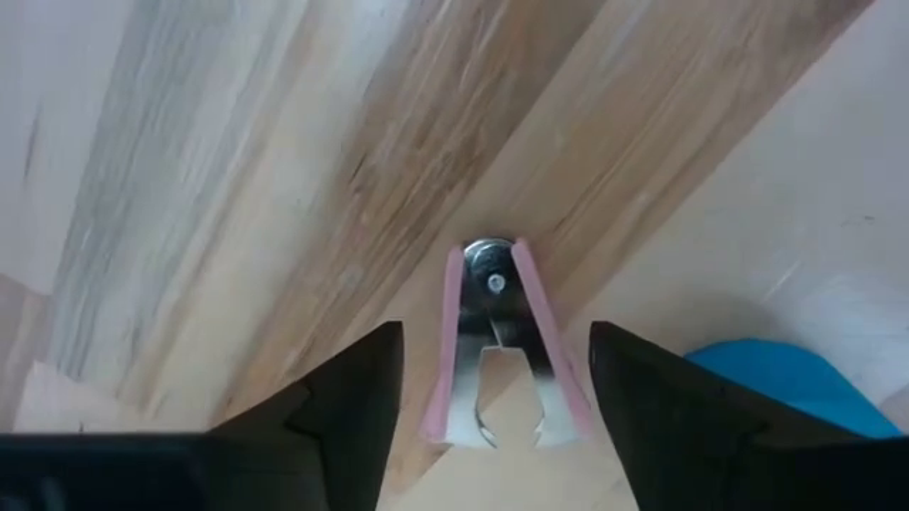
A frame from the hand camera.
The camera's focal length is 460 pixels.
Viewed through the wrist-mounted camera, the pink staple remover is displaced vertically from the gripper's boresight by 5 mm up.
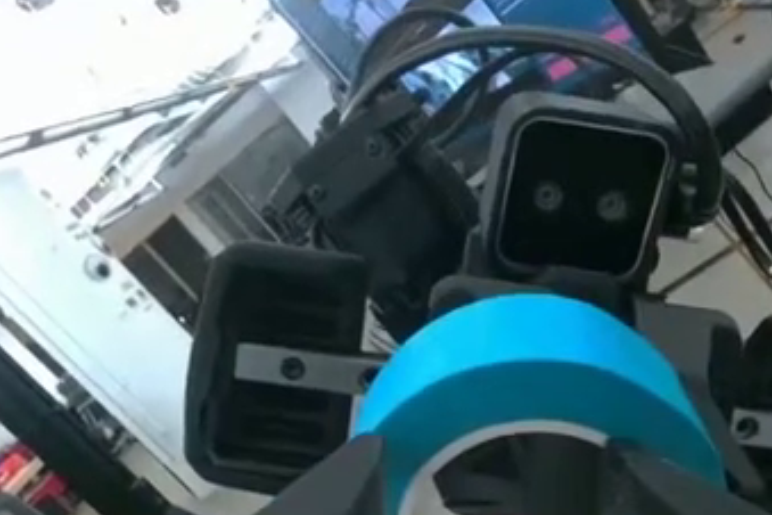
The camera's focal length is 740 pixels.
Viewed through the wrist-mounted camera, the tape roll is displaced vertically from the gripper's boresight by 17 mm up.
